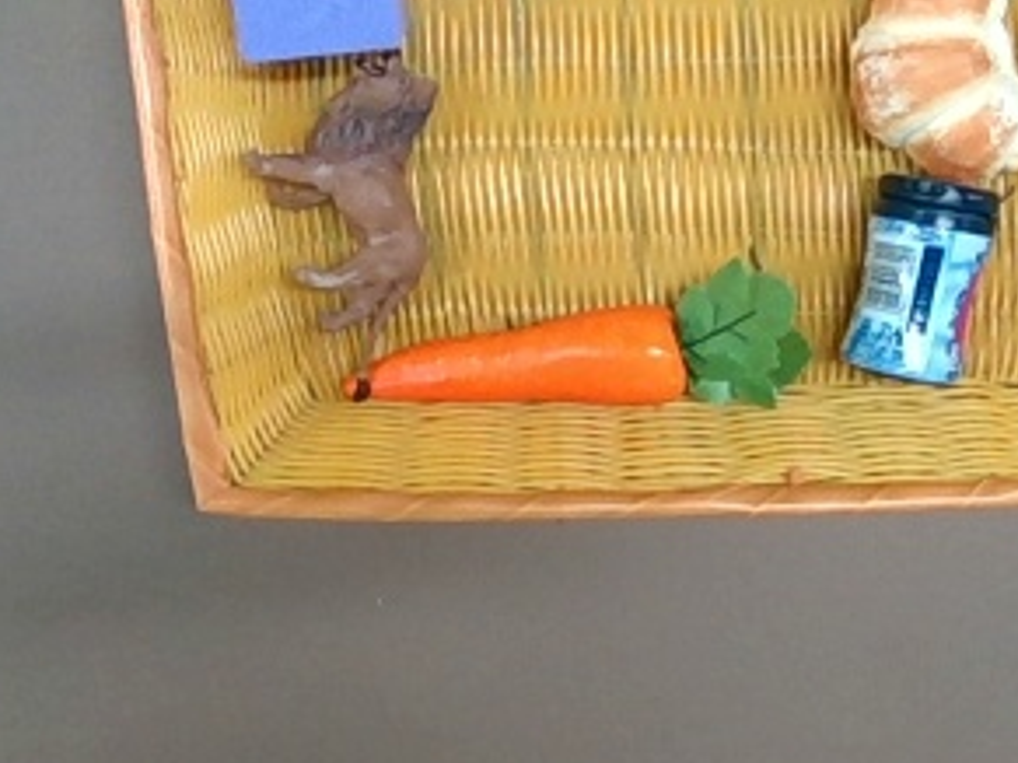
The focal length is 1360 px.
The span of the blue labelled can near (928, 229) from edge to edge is 41 millimetres.
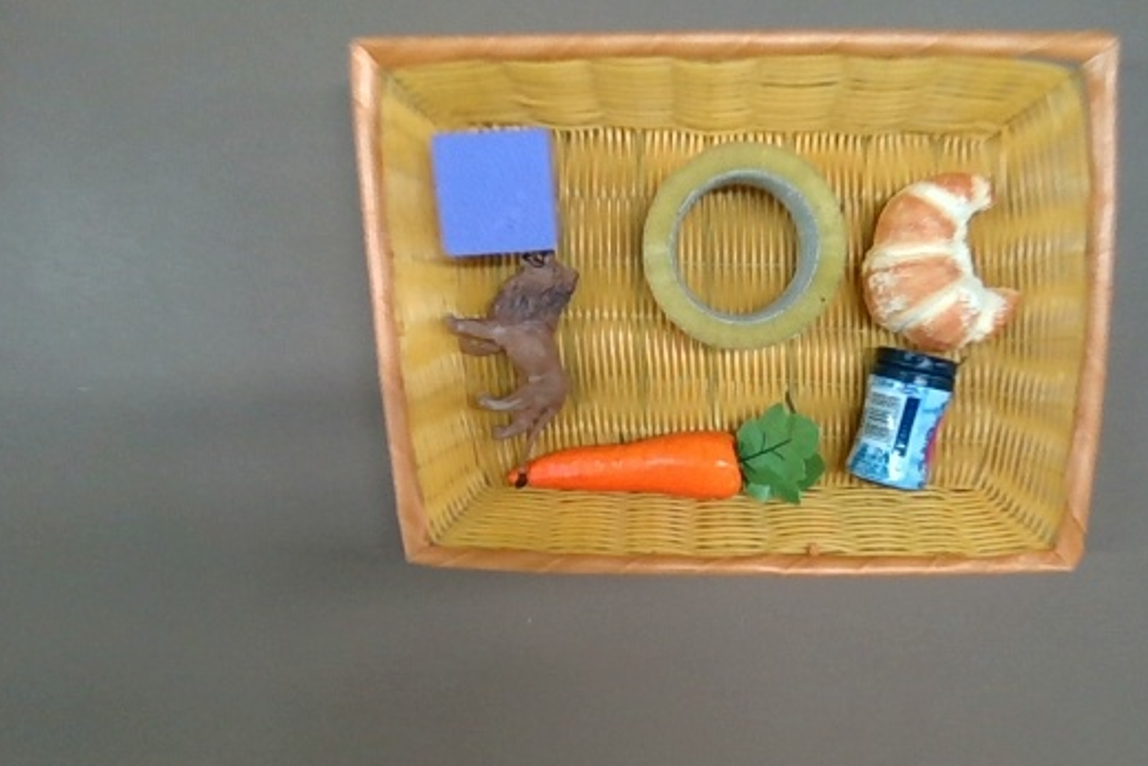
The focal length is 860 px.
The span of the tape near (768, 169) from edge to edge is 112 millimetres.
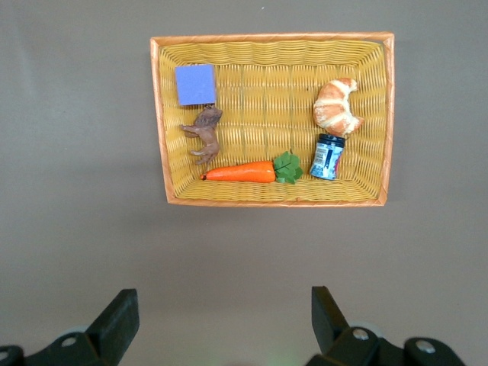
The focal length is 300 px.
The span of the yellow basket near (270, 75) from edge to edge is 393 millimetres.
